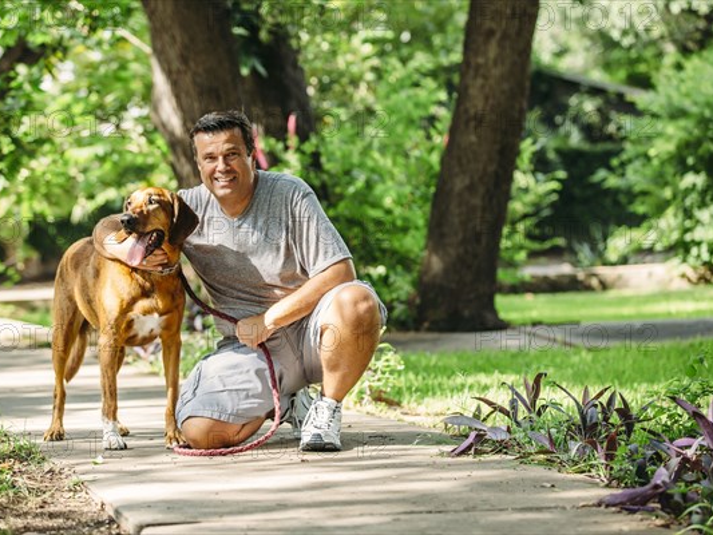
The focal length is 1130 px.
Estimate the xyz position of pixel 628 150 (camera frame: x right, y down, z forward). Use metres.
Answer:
(4.41, -1.90, 18.43)

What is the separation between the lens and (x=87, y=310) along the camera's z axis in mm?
5744

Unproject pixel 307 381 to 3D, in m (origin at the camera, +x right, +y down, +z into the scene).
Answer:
(-0.25, 0.58, 5.70)

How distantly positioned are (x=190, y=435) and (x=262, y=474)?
0.82 metres

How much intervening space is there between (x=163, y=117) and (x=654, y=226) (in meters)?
10.1

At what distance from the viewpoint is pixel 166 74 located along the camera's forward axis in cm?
957

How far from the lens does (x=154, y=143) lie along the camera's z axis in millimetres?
13074

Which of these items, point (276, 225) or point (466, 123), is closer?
point (276, 225)

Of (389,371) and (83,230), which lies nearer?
(389,371)

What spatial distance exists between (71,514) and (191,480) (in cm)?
53

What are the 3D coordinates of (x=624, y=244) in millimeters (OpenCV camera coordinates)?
(4999, -437, 21192)

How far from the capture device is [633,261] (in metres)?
22.6

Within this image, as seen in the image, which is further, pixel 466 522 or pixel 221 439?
pixel 221 439

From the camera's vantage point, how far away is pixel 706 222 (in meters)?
16.9

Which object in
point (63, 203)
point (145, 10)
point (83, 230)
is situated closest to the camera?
point (145, 10)

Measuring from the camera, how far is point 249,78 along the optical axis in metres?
11.9

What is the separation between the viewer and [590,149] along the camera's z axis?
27908 mm

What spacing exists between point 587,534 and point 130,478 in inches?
78.1

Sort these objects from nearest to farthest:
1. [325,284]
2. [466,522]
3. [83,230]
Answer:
1. [466,522]
2. [325,284]
3. [83,230]

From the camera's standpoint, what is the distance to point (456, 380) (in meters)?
7.72

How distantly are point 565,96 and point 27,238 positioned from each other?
52.0 feet

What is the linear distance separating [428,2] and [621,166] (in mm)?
6135

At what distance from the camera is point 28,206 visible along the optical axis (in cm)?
1426
